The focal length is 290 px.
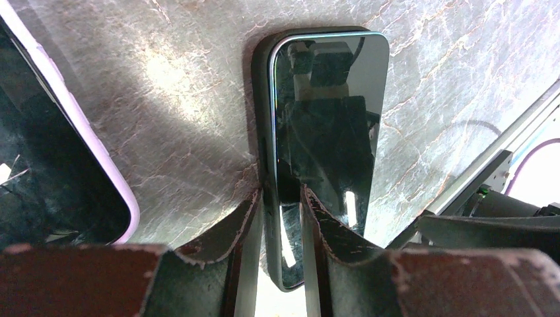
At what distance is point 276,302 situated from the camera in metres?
0.196

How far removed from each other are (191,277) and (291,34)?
10.6cm

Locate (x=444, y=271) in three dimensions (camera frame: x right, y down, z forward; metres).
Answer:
(0.018, 0.013, 0.032)

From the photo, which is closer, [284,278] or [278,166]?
[278,166]

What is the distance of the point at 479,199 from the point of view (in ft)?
1.102

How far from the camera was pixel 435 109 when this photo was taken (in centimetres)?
23.7

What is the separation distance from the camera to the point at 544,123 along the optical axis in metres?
0.444

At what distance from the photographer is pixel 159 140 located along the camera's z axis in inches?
4.44

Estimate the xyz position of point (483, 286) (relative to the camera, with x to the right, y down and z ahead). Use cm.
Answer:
(2.2, 1.4, 3.1)

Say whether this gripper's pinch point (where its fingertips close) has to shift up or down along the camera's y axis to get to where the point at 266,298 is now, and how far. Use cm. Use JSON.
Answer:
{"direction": "down", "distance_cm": 7.4}

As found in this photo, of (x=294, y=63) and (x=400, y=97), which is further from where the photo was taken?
(x=400, y=97)

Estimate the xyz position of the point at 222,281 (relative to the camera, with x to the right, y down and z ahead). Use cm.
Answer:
(-1.1, 2.3, 5.2)

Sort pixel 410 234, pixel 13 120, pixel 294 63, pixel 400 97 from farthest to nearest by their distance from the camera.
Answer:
pixel 410 234 > pixel 400 97 > pixel 294 63 > pixel 13 120

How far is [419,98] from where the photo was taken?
0.711ft

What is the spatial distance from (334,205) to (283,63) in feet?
0.309

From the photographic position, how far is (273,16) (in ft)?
0.406

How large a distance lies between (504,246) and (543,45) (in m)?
0.310

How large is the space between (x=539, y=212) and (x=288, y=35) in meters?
0.345

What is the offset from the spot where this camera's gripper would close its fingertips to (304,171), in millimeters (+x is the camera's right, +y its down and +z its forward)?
(12, -12, 3)

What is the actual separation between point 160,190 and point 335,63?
9.9 cm

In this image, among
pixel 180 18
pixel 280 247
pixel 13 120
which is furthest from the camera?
pixel 280 247

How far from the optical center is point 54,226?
9.0cm

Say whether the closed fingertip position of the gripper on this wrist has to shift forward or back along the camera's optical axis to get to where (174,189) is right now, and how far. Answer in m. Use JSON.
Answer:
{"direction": "back", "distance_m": 0.026}

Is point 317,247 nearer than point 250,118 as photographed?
Yes

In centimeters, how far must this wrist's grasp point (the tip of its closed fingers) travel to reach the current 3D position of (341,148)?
4.4

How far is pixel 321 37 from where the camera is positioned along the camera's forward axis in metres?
0.127

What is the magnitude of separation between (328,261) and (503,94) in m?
0.367
